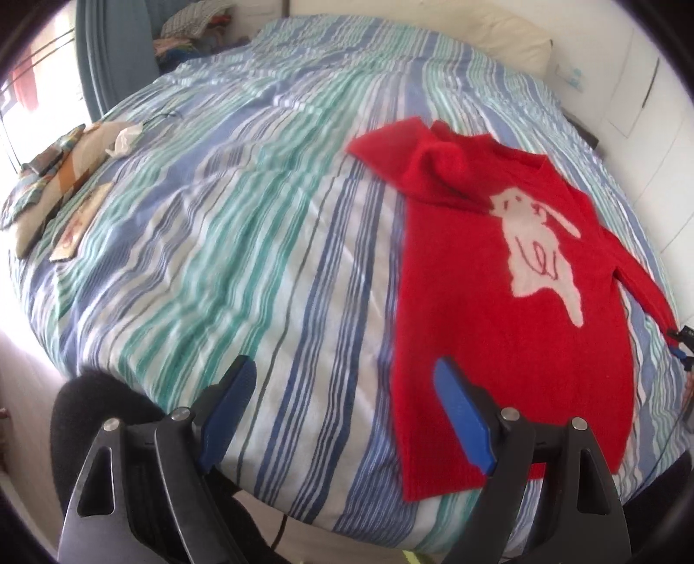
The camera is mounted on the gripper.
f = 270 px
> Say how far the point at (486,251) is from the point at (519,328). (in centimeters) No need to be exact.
9 cm
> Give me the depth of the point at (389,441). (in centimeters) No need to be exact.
15 cm
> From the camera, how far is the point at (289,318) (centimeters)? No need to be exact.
20 cm
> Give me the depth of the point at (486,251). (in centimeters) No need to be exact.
24 cm
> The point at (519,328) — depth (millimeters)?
200 mm
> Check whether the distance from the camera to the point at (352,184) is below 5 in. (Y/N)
N
